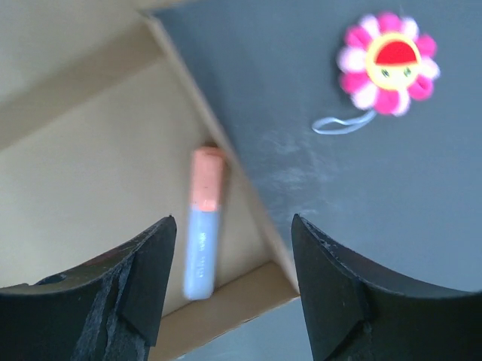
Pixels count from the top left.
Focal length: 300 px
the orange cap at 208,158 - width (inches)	0.9
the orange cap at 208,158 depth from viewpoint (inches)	8.3
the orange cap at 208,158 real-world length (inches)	1.8
